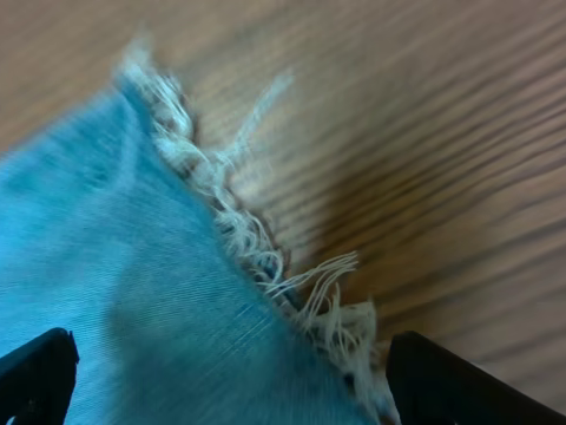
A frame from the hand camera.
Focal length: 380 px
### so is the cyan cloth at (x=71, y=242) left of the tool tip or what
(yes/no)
Yes

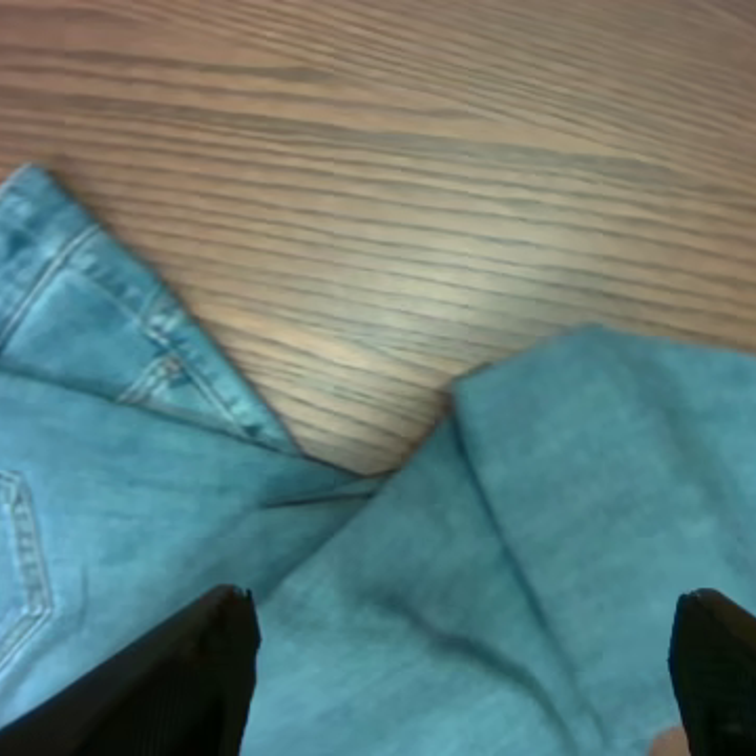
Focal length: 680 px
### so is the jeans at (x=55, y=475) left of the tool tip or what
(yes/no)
Yes

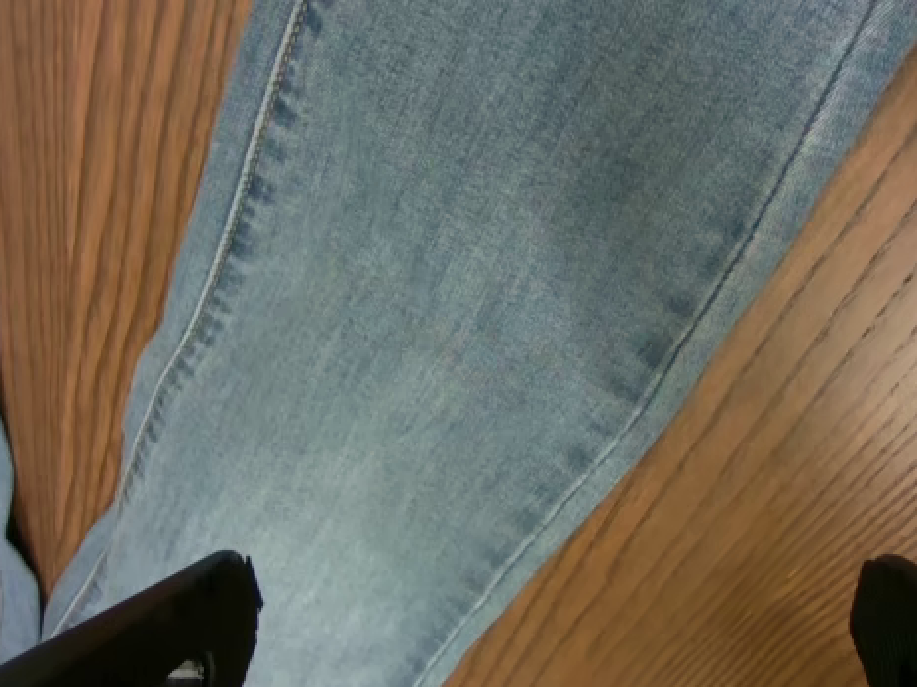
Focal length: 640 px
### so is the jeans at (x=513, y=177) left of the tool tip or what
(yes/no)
Yes

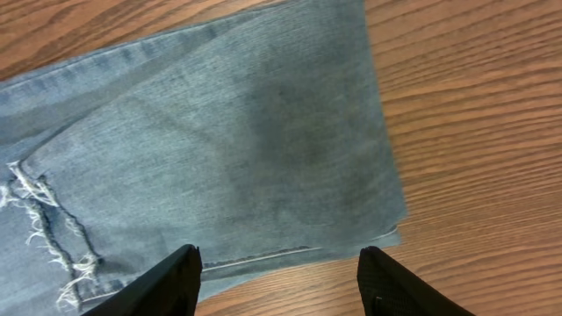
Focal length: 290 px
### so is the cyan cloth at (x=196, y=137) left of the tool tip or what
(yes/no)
Yes

